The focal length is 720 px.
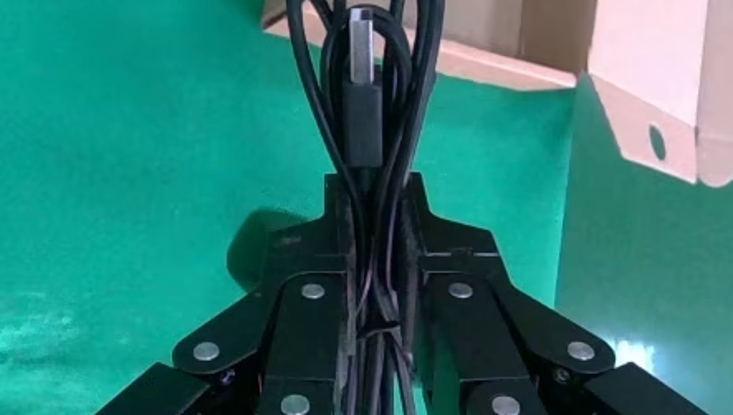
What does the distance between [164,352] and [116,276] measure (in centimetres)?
4.7

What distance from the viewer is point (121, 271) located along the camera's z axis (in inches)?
14.07

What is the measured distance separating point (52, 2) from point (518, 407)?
1.056 feet

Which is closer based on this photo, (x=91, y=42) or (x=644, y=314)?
(x=91, y=42)

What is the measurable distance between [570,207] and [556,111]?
0.065m

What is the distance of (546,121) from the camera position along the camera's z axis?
48.2cm

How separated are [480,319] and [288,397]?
0.108 feet

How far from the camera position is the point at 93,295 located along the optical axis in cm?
35.1

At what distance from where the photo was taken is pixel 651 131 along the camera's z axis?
1.720ft

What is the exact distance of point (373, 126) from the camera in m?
0.146

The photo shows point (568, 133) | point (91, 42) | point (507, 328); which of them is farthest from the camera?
point (568, 133)

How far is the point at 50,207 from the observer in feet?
1.114

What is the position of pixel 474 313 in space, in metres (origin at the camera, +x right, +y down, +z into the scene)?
(0.016, 0.016, 0.110)

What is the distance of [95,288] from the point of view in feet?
1.152

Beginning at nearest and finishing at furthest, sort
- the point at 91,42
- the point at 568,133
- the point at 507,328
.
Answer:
1. the point at 507,328
2. the point at 91,42
3. the point at 568,133

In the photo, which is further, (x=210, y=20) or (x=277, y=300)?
(x=210, y=20)

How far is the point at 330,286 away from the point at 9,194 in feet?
0.885

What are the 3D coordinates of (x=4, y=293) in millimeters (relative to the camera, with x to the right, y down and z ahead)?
(-171, 41, 332)

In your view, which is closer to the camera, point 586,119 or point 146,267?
point 146,267

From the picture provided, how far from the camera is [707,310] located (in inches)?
22.35

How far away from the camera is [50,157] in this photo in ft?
1.110

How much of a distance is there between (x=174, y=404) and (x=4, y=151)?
284 mm

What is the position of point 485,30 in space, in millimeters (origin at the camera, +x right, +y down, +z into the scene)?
(73, -109, 448)
